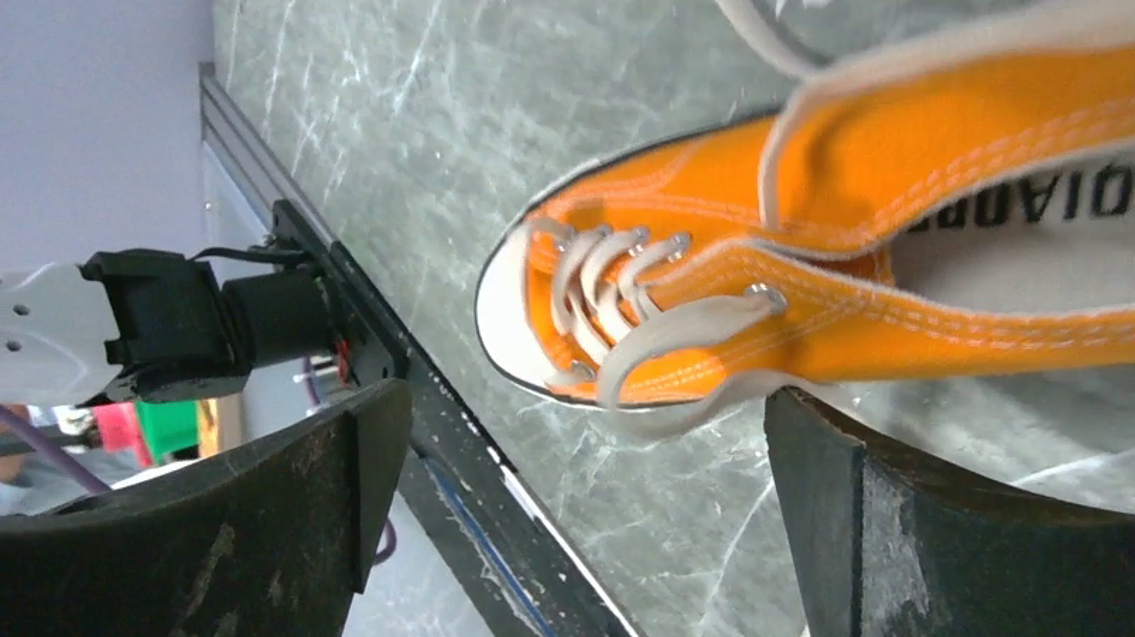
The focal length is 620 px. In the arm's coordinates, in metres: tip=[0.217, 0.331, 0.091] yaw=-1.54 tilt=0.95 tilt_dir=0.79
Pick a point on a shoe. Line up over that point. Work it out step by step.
Shoe: pixel (930, 226)
Spot straight below the gripper: (617, 385)
Error right in the image ≈ 0.062 m
Error up in the image ≈ 0.042 m
Image right, in the arm's axes = (cos(yaw), sin(yaw)) = (cos(-1.54), sin(-1.54)) = (0.031, -1.000)
Image up, in the arm's axes = (-sin(yaw), cos(yaw)) = (1.000, 0.031)
Move = error right × image right + error up × image up = 0.062 × (0.031, -1.000) + 0.042 × (1.000, 0.031) = (0.044, -0.061) m
Goal = tip + move = (0.217, 0.331) + (0.044, -0.061) = (0.261, 0.270) m
Distance to move = √(0.044² + (-0.061)²) = 0.075 m
Already lined up (within 0.02 m)? 0.075 ≥ 0.02, so no
